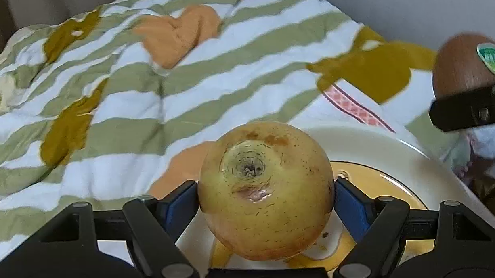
Q: Quick check: width of the apple near (265,189)? A rough figure will do.
A: 6 cm
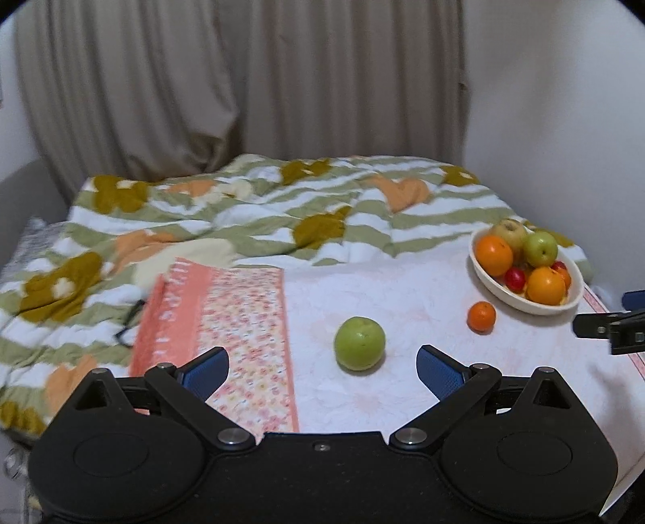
Q: Quick check: width of the green round fruit near (359,341)? A rough figure will do.
A: 5 cm
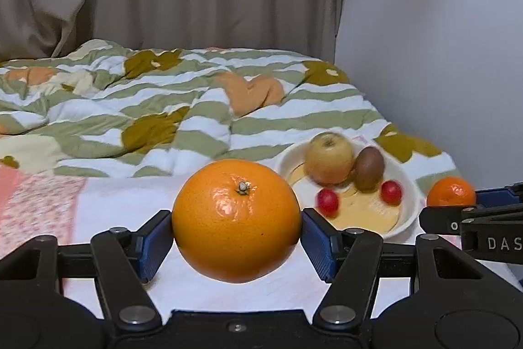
Q: Quick check: width of the large orange near (236,215)? A rough figure will do.
A: 5 cm
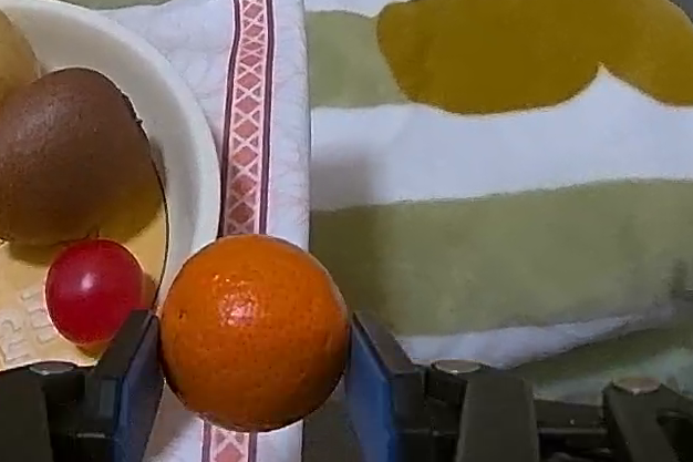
Q: Quick check: width of the small orange near (250,311)? A rough figure will do.
A: 3 cm
